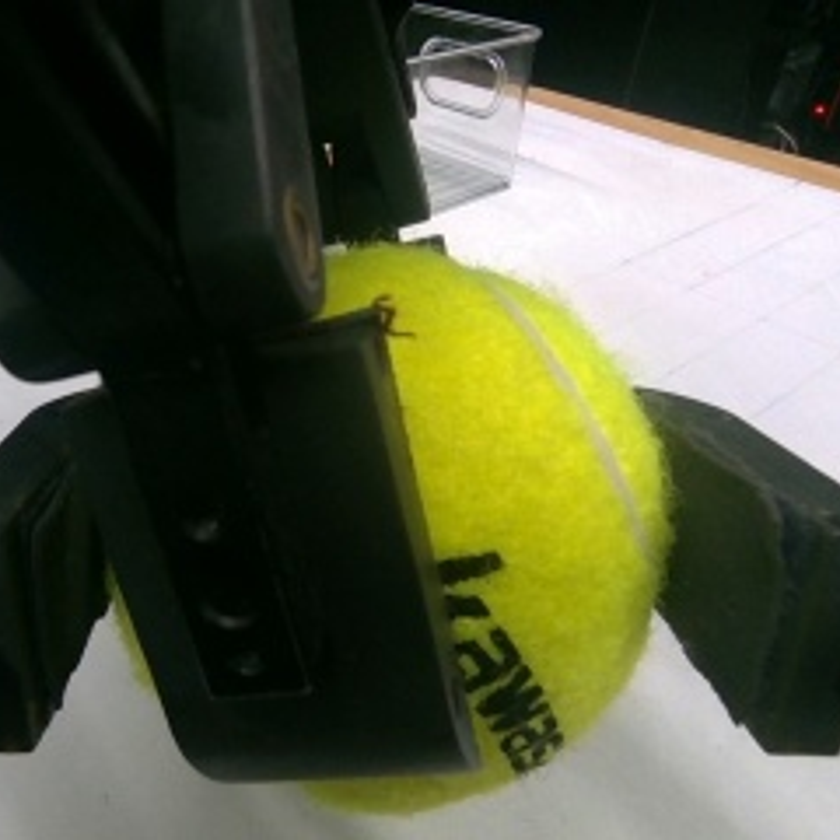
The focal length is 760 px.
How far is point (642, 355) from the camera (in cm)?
26.7
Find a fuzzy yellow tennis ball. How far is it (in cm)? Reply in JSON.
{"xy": [540, 477], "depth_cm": 5.9}
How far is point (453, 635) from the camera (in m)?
0.06
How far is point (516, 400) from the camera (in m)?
0.06
